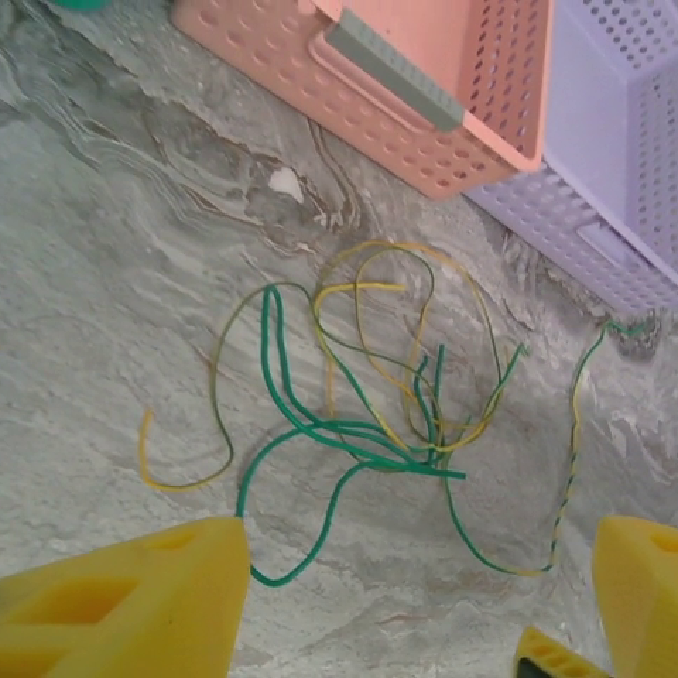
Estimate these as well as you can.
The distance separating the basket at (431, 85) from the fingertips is 0.246 m.
